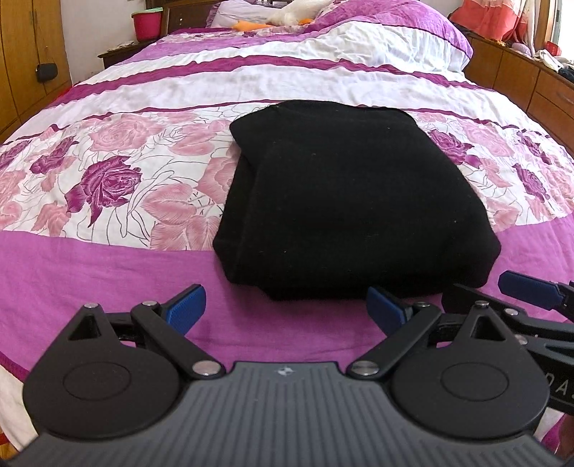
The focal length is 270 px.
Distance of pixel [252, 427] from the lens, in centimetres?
Around 4.1 centimetres
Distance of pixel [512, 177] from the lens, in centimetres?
Around 28.0 centimetres
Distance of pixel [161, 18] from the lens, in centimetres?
Around 142.3 centimetres
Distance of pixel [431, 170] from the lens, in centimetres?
Around 18.7 centimetres
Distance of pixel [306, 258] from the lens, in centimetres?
Around 14.6 centimetres
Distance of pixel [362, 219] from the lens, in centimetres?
Around 15.5 centimetres
